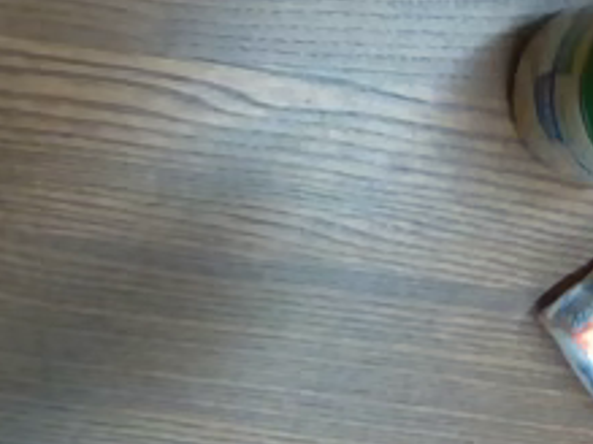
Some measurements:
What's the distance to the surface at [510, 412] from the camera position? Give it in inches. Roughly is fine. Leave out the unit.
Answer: 14
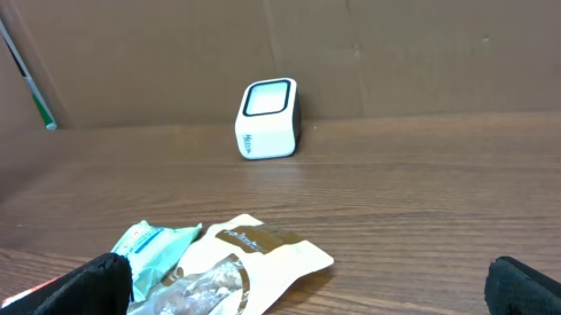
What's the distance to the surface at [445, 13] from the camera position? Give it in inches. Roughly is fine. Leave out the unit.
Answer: 20
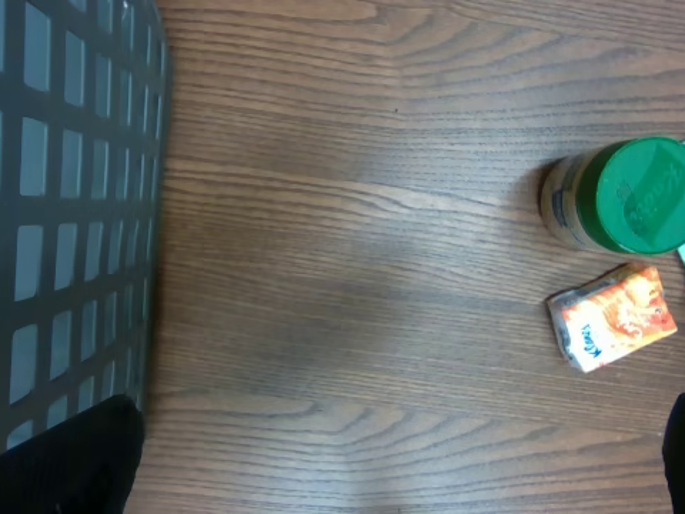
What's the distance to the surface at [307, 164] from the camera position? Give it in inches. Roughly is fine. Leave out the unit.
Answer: 13
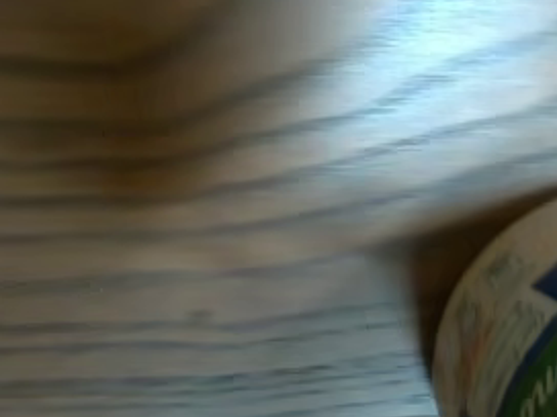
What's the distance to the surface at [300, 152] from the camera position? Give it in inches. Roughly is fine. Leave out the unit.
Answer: 5
